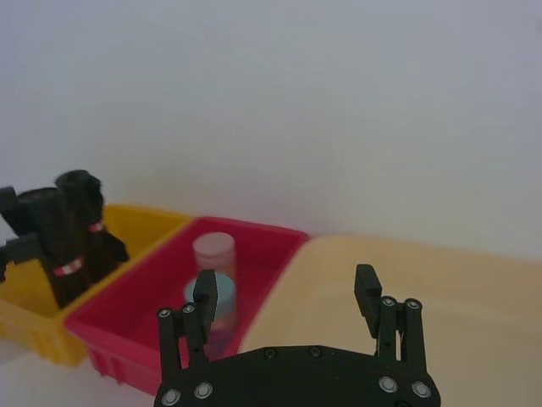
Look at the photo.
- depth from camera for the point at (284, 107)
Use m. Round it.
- ~0.40m
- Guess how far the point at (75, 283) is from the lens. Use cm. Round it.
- ~39cm
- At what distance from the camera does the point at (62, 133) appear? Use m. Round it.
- ~0.57m
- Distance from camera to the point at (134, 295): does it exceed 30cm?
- yes
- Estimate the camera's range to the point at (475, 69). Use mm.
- ~312mm
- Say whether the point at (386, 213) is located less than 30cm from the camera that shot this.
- no
